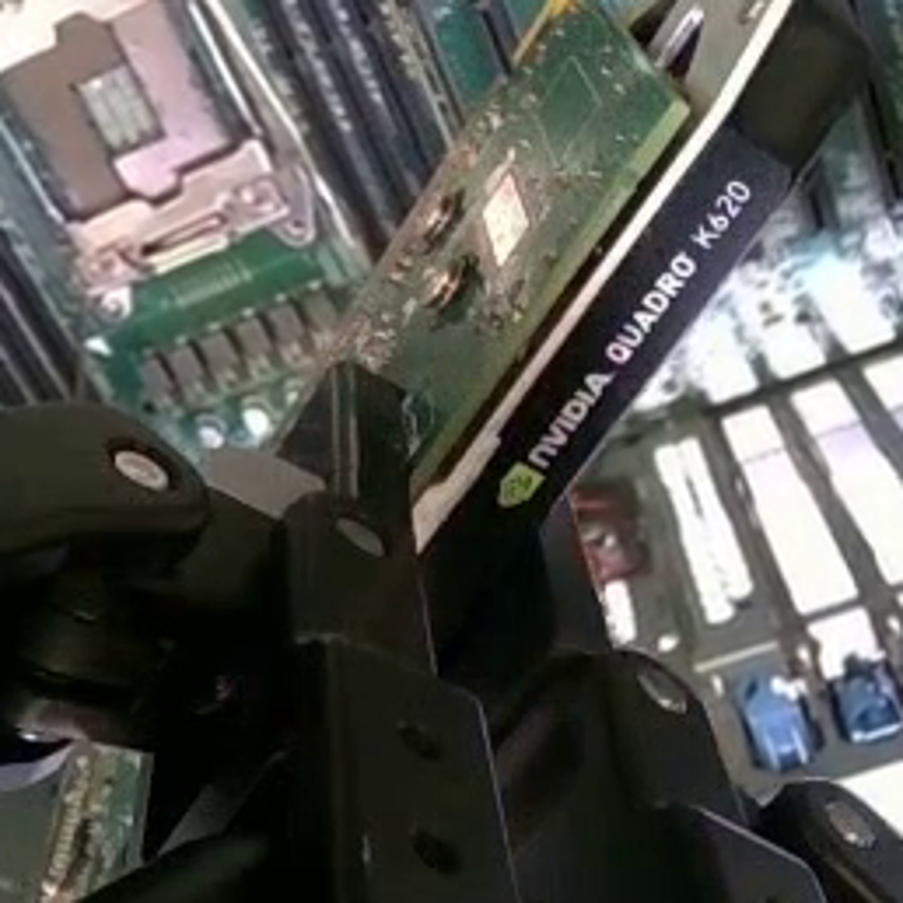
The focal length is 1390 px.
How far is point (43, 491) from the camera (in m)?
0.101
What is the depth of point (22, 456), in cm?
10.2
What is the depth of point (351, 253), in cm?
37.2
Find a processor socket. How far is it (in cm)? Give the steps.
Position in the image: (138, 110)
Edge pixels: (16, 153), (237, 32)
Size in the image = sqrt((237 - 16)**2 + (153 - 32)**2) = 252 px
Real size ~ 6.6 cm
Depth = focal length * real size / size in the image = 1390 * 6.6 / 252 = 36.4 cm
